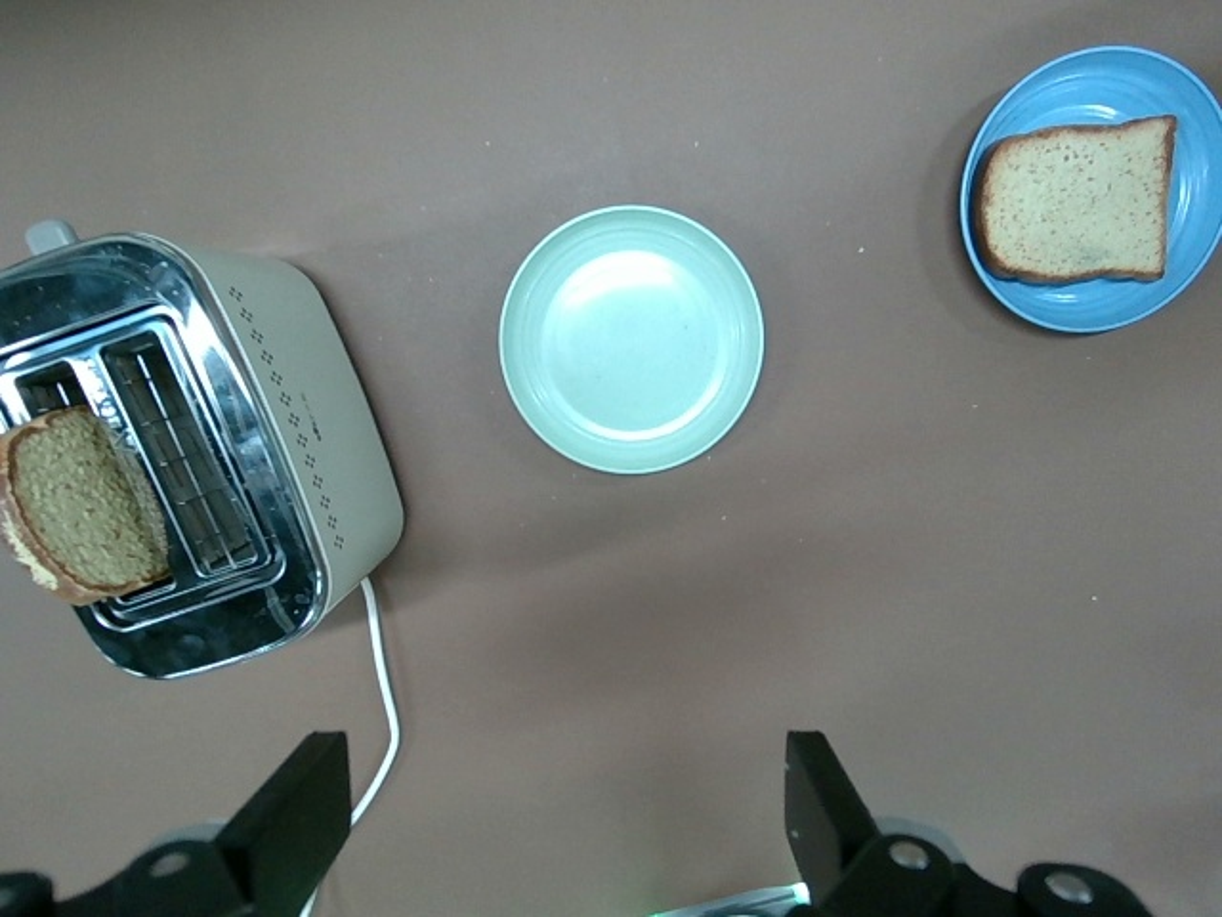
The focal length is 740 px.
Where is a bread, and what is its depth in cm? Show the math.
Location: (83, 520)
Opposite edges: (34, 419), (116, 595)
Size in the image = √((116 - 34)² + (595 - 419)²) = 194 px
Real size ≈ 10.4 cm
Depth = focal length × real size / size in the image = 740 × 10.4 / 194 = 39.7 cm
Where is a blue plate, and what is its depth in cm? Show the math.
Location: (1096, 85)
Opposite edges: (1091, 48), (1091, 331)
Size in the image = 331 - 48 = 283 px
Real size ≈ 20.2 cm
Depth = focal length × real size / size in the image = 740 × 20.2 / 283 = 52.8 cm
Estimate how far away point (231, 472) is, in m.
0.415
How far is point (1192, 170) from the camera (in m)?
0.547
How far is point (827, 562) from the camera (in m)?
0.615
